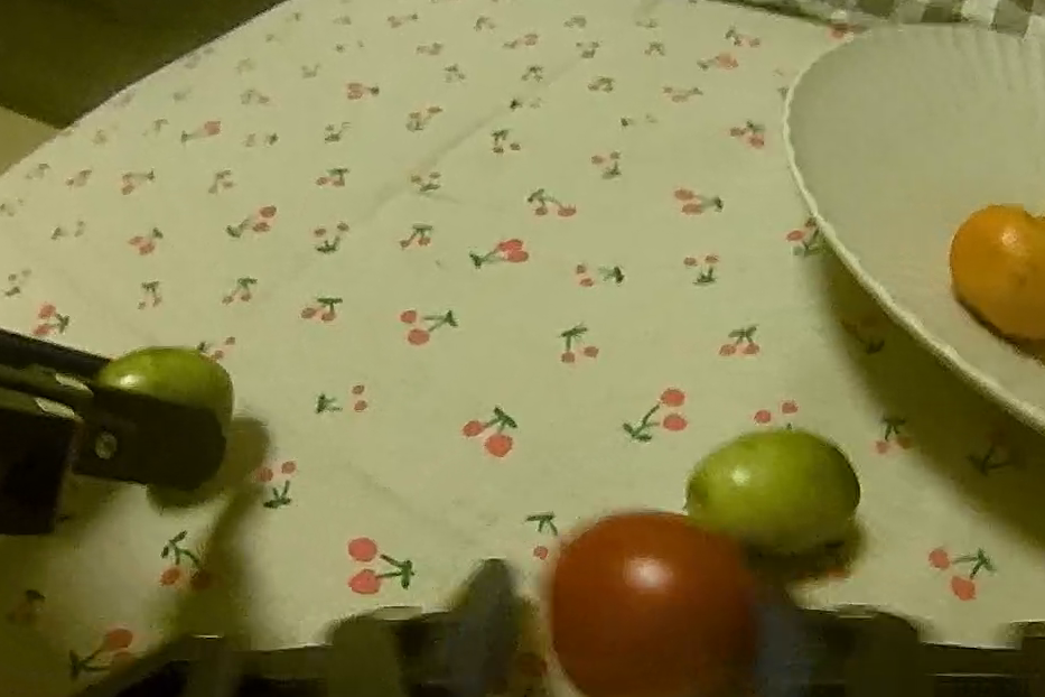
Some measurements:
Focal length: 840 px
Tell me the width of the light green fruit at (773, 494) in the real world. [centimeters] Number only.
3.4
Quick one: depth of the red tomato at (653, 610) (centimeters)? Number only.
11.4
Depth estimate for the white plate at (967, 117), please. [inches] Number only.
10.2
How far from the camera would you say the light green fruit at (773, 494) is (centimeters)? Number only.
15.3
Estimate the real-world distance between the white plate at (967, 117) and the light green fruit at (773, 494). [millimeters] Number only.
177
